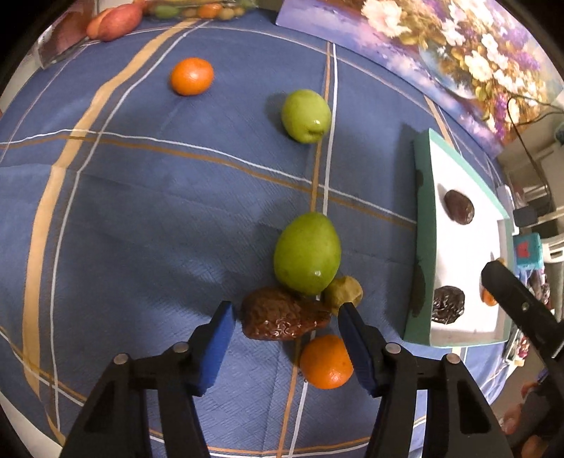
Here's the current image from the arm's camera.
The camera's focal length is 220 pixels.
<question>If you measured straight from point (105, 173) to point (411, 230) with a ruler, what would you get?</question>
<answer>26.7cm</answer>
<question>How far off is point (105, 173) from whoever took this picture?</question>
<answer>11.4cm</answer>
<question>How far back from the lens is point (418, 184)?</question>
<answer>18.4cm</answer>
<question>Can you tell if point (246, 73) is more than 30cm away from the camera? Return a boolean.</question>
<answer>false</answer>
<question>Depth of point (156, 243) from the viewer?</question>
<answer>12.1cm</answer>
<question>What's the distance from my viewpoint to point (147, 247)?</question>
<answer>11.9cm</answer>
